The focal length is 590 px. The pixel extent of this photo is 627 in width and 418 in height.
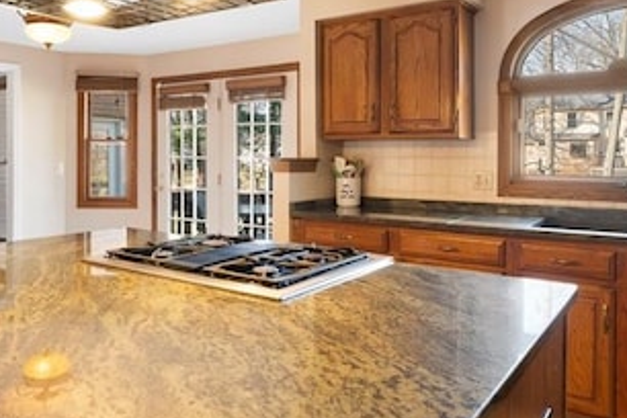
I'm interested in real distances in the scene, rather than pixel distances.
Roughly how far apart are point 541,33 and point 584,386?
1941 millimetres

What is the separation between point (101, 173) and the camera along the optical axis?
6.05m

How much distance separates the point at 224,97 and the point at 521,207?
10.1 ft

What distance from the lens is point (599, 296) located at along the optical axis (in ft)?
8.83

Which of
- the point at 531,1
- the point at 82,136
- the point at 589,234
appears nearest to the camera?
the point at 589,234

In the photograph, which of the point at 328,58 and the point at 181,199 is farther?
the point at 181,199

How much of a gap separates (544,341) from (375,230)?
212 centimetres

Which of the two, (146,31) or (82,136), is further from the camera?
(82,136)

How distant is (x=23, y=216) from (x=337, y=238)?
362 cm

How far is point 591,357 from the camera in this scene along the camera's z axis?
274 centimetres

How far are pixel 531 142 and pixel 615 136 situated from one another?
1.46 ft

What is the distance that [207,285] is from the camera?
4.91 feet

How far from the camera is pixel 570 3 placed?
3285mm

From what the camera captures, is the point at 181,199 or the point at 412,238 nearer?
the point at 412,238

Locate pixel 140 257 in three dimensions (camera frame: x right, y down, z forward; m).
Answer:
(-0.53, 0.15, 1.79)

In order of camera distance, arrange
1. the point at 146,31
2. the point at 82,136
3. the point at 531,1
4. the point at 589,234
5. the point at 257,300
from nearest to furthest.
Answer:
the point at 257,300 < the point at 589,234 < the point at 531,1 < the point at 146,31 < the point at 82,136

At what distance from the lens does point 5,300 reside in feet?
4.45

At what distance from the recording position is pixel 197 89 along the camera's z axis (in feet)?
18.4

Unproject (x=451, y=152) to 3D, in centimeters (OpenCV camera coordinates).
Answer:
(86, -35, 366)

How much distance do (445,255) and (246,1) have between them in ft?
6.33

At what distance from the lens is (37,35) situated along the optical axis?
299 cm

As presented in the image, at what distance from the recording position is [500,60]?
349cm

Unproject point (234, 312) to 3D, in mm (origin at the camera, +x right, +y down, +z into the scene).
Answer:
(-169, 223, 1266)
